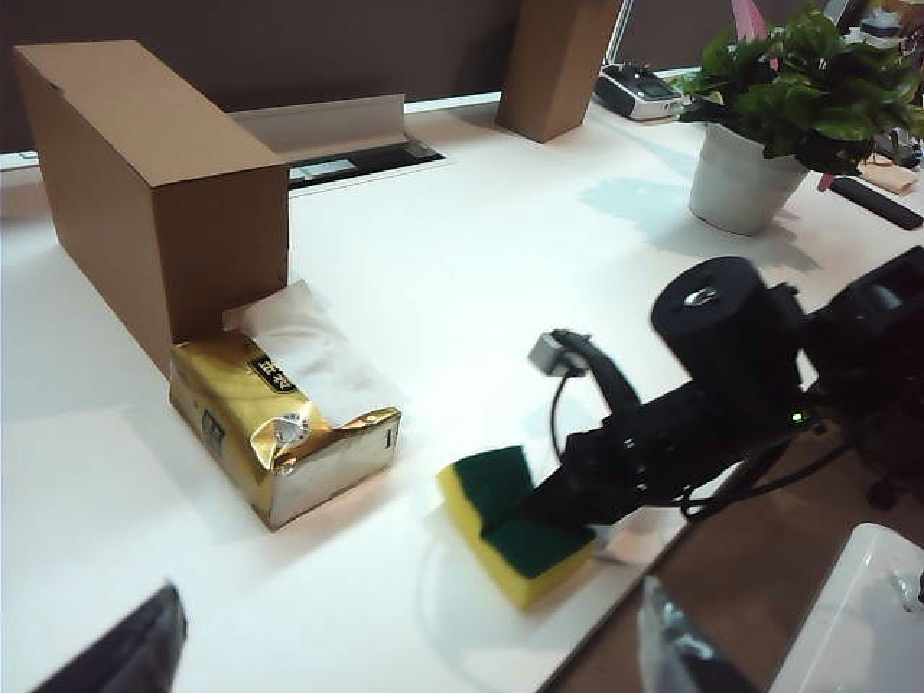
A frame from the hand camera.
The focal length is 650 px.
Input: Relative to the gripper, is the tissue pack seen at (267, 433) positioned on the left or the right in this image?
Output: Left
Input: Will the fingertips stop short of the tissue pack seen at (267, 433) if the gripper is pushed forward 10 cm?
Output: Yes
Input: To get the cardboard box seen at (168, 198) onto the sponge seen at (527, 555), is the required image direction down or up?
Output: Down
